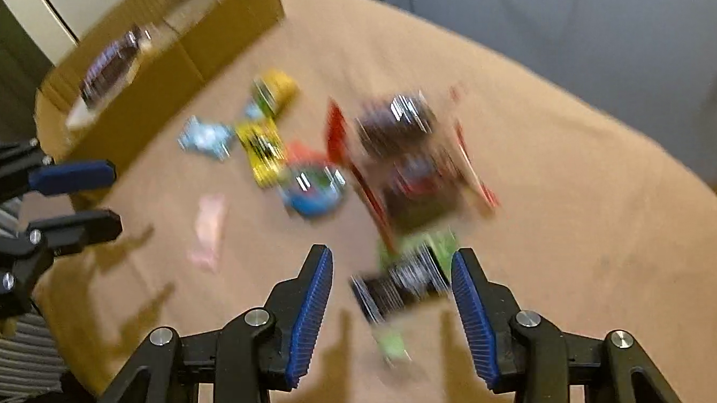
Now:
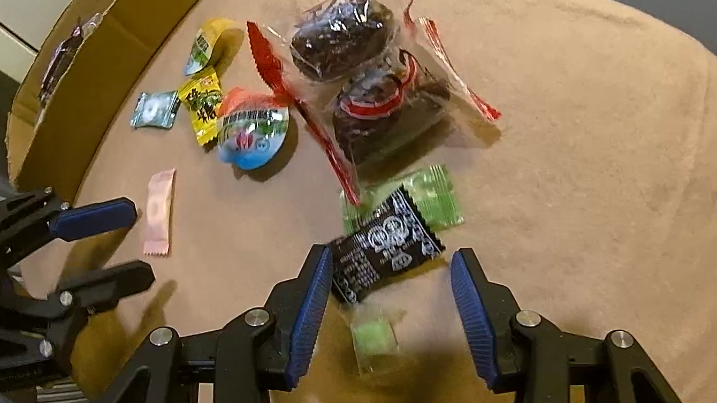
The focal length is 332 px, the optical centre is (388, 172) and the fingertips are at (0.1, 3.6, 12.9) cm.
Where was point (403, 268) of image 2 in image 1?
[422, 300]
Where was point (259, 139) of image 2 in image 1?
[317, 191]
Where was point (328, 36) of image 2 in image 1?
[390, 125]
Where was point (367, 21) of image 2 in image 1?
[419, 120]
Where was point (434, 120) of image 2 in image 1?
[451, 197]
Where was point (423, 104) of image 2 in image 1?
[446, 185]
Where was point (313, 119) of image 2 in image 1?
[370, 186]
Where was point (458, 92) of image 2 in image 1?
[471, 179]
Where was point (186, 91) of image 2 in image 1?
[248, 133]
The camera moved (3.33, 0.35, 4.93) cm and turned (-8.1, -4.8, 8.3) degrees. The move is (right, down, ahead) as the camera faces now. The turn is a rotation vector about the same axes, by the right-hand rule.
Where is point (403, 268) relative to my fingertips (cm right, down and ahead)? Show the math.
In image 1: (422, 300)
Lens distortion: small
With the camera's turn undone = (422, 300) rotated by (8.1, 4.8, -8.3) degrees = (463, 242)
Shift in x = 463 - 403 = 60 px
Pixels from centre = 463 - 388 = 75 px
Depth = (focal length × move right - pixels from centre × move ahead) / shift = (332 × 3.33 - 75 × 4.93) / 60 = (1105.56 - 369.75) / 60 = 735.81 / 60 = 12.3 cm
Right of the camera ≈ 0.5 cm
Down from the camera ≈ 3.7 cm
Offset = (right, down, depth) - fingertips = (0.5, 3.7, 12.3) - (0.1, 3.6, 12.9) = (0.4, 0.1, -0.6) cm
Between the fingers? yes
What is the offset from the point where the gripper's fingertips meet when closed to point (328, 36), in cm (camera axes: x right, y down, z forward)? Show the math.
In image 1: (390, 125)
Lens distortion: small
With the camera's turn undone = (390, 125) rotated by (8.1, 4.8, -8.3) degrees = (408, 74)
Shift in x = 408 - 328 = 80 px
Pixels from centre = 408 - 388 = 20 px
Depth = (focal length × move right - pixels from centre × move ahead) / shift = (332 × 3.33 - 20 × 4.93) / 80 = (1105.56 - 98.6) / 80 = 1006.96 / 80 = 12.6 cm
Right of the camera ≈ -2.5 cm
Down from the camera ≈ -5.6 cm
Offset = (right, down, depth) - fingertips = (-2.5, -5.6, 12.6) - (0.1, 3.6, 12.9) = (-2.6, -9.2, -0.3) cm
Between the fingers? no
